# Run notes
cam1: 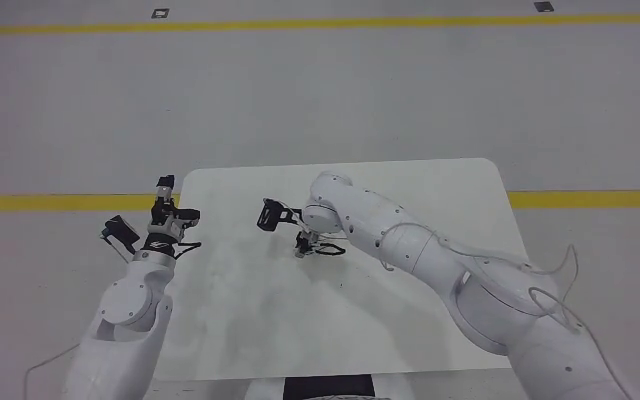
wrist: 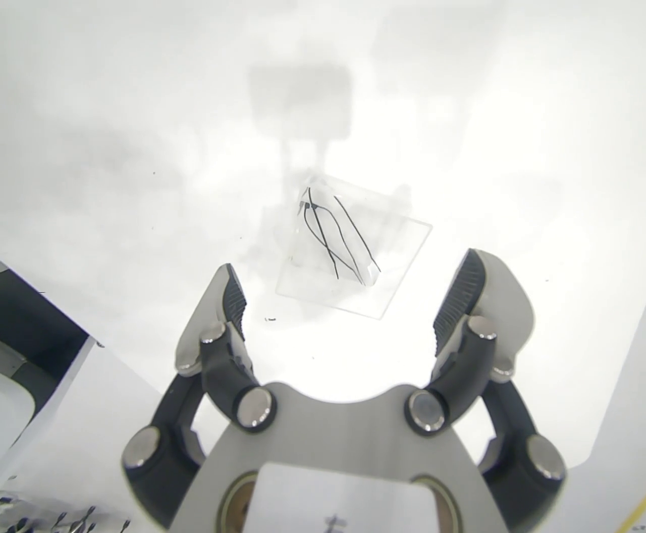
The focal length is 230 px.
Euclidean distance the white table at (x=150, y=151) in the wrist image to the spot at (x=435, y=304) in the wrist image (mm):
284
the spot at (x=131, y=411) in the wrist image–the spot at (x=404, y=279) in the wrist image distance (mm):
2414
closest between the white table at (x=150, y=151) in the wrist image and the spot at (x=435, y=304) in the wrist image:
white table at (x=150, y=151) in the wrist image
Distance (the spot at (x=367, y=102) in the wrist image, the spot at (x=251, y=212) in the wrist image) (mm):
122
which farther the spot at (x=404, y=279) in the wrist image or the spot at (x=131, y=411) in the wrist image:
spot at (x=131, y=411) in the wrist image
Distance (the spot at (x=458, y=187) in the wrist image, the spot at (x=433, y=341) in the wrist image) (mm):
176
